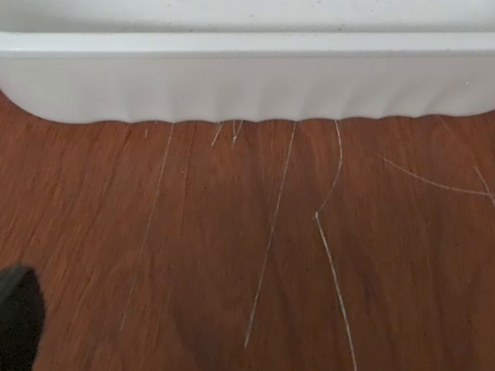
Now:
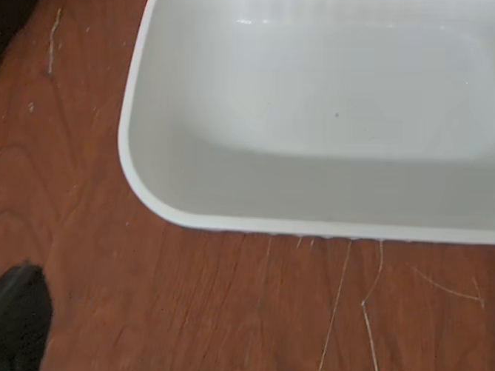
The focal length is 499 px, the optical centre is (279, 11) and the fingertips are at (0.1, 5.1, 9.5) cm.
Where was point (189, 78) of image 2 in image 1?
out of view
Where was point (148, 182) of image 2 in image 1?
out of view
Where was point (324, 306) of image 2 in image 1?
[255, 225]
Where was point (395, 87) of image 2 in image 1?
out of view
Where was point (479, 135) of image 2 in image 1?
out of view
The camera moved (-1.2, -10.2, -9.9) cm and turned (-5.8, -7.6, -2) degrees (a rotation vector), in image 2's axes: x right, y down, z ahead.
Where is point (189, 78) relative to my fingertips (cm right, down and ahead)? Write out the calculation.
Same point in image 1: out of view, so can't triangulate
Estimated depth ≈ 34.0 cm
Right of the camera ≈ -6.1 cm
Down from the camera ≈ 4.3 cm
From the fingertips = (right, down, depth) - fingertips = (-6.1, 4.3, 34.0) - (0.1, 5.1, 9.5) = (-6.2, -0.8, 24.5) cm
Would the fingertips close on that exact spot? no
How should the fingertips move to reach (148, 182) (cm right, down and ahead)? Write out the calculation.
Same point in image 1: out of view, so can't triangulate
Estimated depth ≈ 25.7 cm
Right of the camera ≈ -6.8 cm
Down from the camera ≈ 8.2 cm
From the fingertips = (right, down, depth) - fingertips = (-6.8, 8.2, 25.7) - (0.1, 5.1, 9.5) = (-6.9, 3.1, 16.2) cm
Would the fingertips close on that exact spot? no
